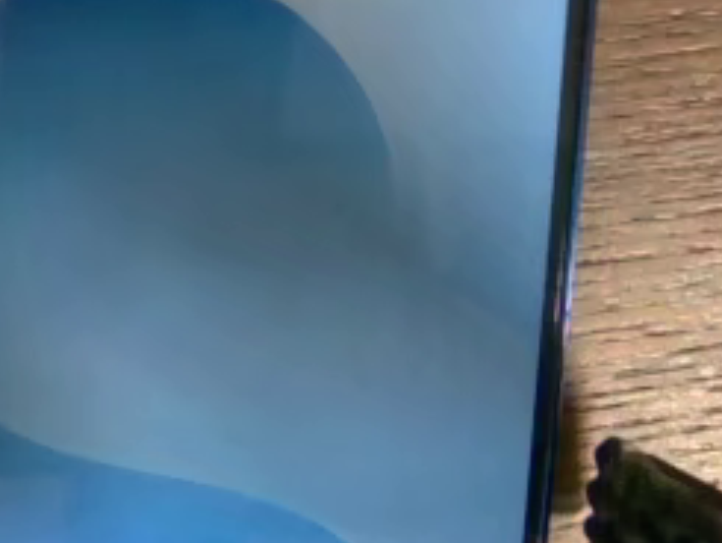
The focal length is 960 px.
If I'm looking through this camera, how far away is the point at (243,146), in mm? Around 84 mm.
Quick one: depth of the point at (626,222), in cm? Depth: 10.1 cm.
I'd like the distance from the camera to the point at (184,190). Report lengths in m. Estimated at 0.084 m.
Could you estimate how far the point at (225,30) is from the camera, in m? Depth: 0.080 m.
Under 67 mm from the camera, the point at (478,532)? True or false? false
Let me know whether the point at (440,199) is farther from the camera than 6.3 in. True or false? false
